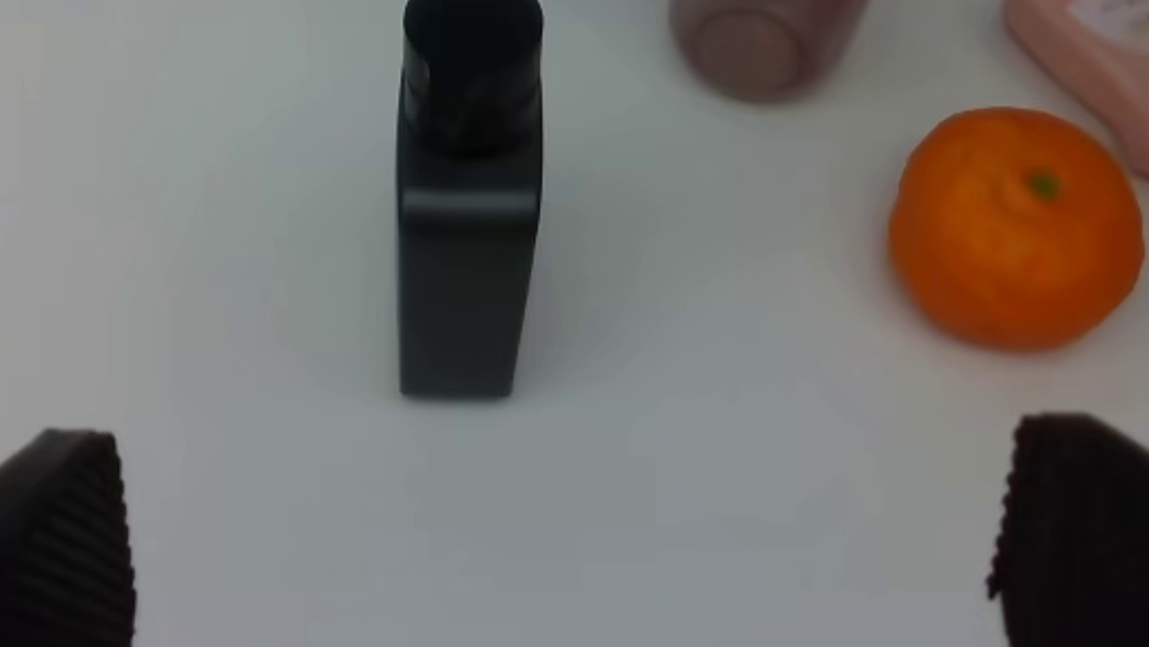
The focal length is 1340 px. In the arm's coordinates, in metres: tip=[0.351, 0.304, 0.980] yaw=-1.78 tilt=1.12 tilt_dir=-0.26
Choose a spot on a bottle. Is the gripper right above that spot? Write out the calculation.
Bottle: pixel (466, 200)
Where the gripper would land: below the picture
Error right in the picture ≈ -0.002 m
Error up in the picture ≈ 0.125 m
Picture right, in the arm's axes = (cos(yaw), sin(yaw)) = (cos(-1.78), sin(-1.78)) = (-0.208, -0.978)
Picture up, in the arm's axes = (-sin(yaw), cos(yaw)) = (0.978, -0.208)
Move = error right * picture right + error up * picture up = -0.002 * (-0.208, -0.978) + 0.125 * (0.978, -0.208) = (0.123, -0.024) m
Goal = tip + move = (0.351, 0.304) + (0.123, -0.024) = (0.474, 0.280) m
Distance to move = sqrt(0.123^2 + (-0.024)^2) = 0.125 m
Lined up (within 0.02 m)? 0.125 >= 0.02, so no
